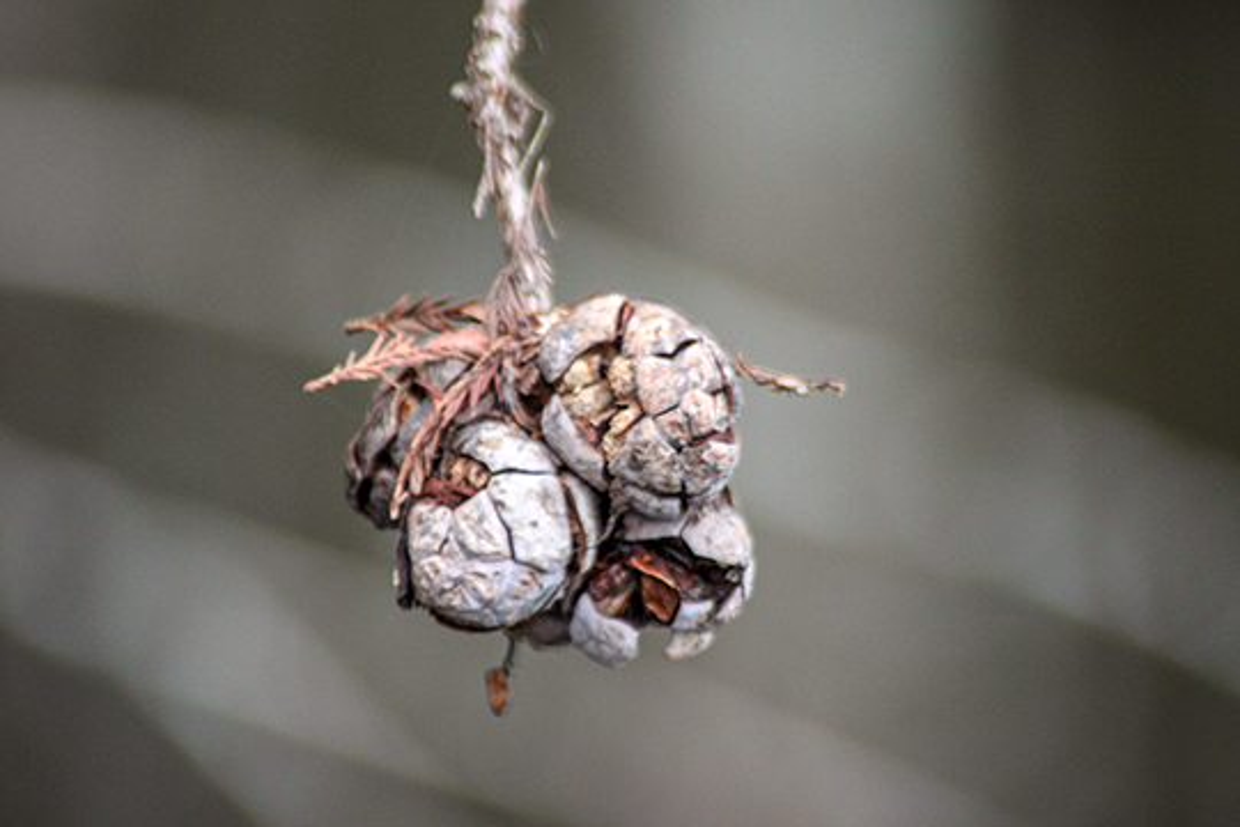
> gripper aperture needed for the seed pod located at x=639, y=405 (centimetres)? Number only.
2
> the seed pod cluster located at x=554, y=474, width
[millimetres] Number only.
49
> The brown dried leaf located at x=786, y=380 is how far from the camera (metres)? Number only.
0.14
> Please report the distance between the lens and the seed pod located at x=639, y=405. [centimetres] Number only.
13
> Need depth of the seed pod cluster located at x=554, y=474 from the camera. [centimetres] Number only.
14
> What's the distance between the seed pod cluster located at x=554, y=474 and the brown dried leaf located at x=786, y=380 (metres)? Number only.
0.03
